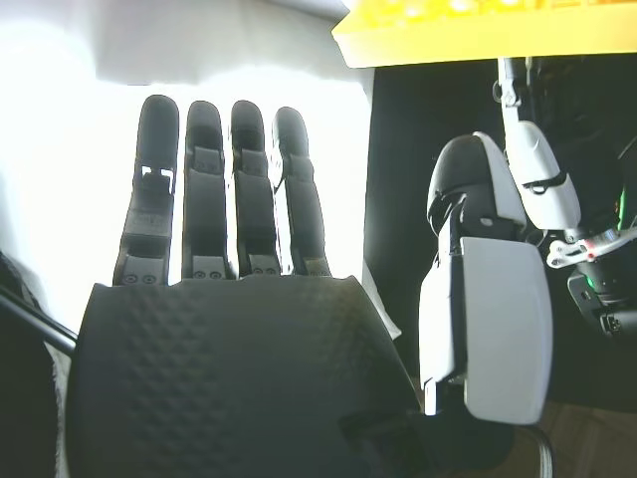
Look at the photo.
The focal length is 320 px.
In terms of distance from the camera, by what margin does pixel 192,19 exceed pixel 11,212?
[1] 259 mm [2] 61 mm [3] 534 mm [4] 126 mm
2
Give me the range from the camera to pixel 263,86.
[1] 1821 mm [2] 918 mm [3] 463 mm
3
Given 500 mm, is pixel 8,33 nearer the camera than that?
[1] No [2] Yes
2
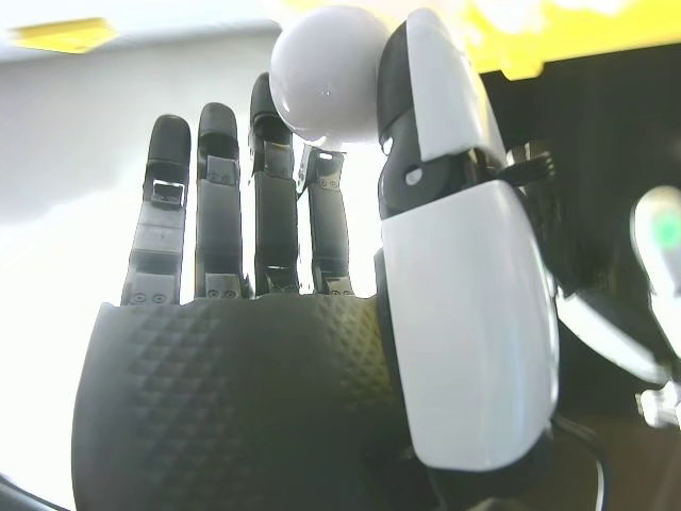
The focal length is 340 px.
Give me the range from the camera to pixel 70,261.
[1] 311 mm [2] 152 mm
1
Given 700 mm, is pixel 4,300 nearer the camera than that?
[1] No [2] Yes
2
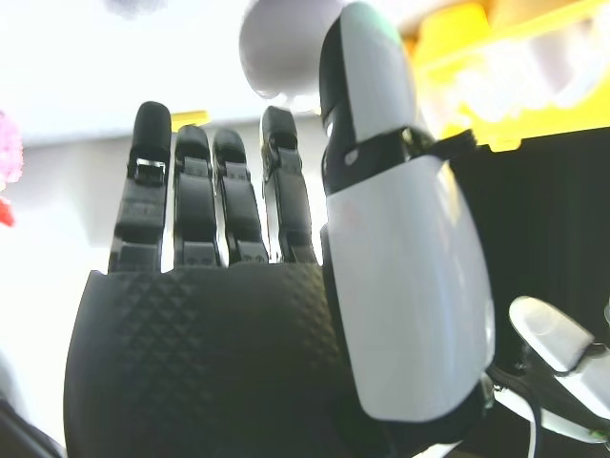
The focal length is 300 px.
Give me the range from the camera to pixel 315,144.
[1] 443 mm [2] 950 mm
1
Given 190 mm, is pixel 503,26 nearer the camera than that?
[1] No [2] Yes
2
